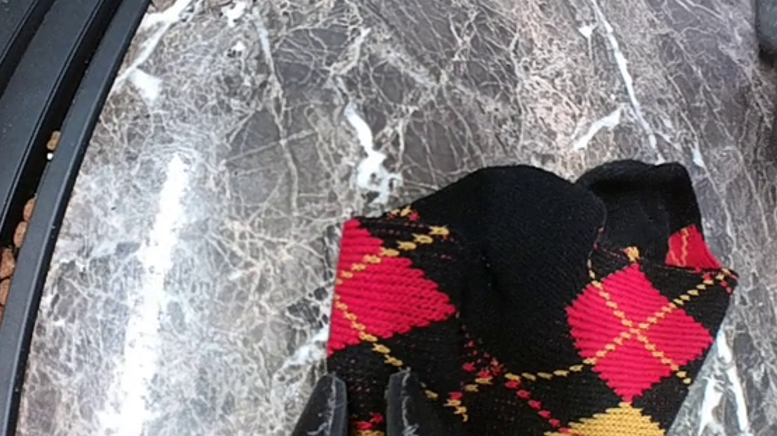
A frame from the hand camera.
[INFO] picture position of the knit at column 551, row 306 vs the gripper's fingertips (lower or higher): higher
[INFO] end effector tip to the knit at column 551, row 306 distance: 46 mm
